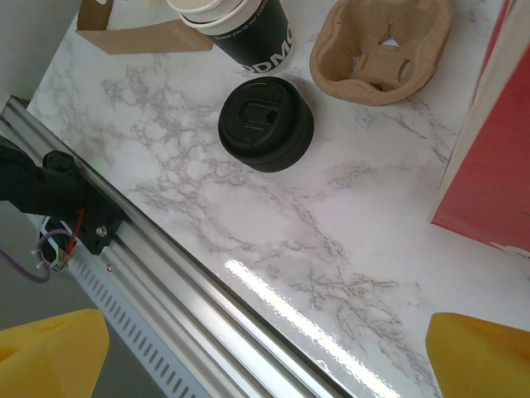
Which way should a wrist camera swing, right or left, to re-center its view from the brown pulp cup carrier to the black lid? Left.
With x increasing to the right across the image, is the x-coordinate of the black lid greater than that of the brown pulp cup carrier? No.
